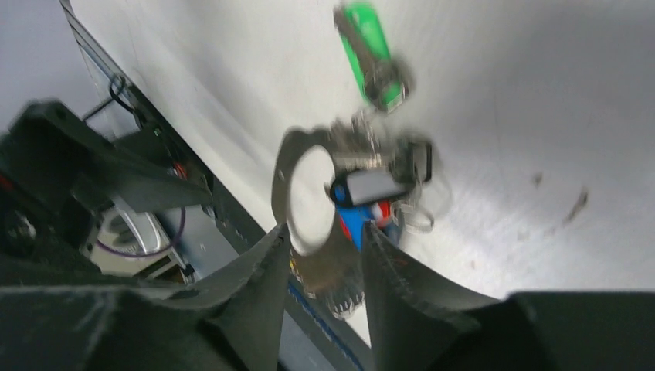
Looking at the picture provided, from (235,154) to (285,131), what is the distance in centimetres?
9.5

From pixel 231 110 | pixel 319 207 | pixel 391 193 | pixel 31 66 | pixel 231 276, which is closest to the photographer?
pixel 231 276

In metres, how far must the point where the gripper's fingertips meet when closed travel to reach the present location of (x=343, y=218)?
0.058

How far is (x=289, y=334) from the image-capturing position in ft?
1.546

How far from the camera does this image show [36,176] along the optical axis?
0.657 ft

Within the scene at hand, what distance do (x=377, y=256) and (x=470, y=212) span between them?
0.254 ft

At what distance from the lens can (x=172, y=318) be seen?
40mm

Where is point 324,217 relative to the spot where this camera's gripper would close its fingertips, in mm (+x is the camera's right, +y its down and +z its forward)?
(-2, 4, 102)

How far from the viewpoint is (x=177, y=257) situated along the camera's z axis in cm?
77.5

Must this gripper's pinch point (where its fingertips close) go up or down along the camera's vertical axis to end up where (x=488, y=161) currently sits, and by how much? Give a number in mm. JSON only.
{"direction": "up", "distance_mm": 29}

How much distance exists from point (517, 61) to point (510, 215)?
0.063 m

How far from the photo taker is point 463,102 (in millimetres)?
134

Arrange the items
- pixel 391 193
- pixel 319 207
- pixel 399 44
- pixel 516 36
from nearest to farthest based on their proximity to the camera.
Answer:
pixel 516 36
pixel 399 44
pixel 391 193
pixel 319 207

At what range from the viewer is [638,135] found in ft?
0.328

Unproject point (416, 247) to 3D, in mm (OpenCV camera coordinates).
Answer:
(52, 35, 194)

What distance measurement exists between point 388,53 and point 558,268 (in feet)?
0.382

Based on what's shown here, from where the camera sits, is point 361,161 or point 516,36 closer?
point 516,36

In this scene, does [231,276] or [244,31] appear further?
[244,31]

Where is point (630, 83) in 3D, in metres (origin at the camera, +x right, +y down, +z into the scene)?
(0.088, -0.031, 0.096)

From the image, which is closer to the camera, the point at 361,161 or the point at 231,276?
the point at 231,276

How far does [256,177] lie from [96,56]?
41.2cm

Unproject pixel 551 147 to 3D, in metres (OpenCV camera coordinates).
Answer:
(0.080, -0.015, 0.119)

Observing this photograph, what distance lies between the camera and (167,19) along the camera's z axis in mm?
284

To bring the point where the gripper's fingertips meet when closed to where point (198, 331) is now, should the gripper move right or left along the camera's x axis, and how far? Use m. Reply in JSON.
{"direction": "left", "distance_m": 0.017}

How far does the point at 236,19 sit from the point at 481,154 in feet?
0.571

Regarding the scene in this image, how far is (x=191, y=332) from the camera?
0.045 metres

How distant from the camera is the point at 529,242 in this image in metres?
0.142
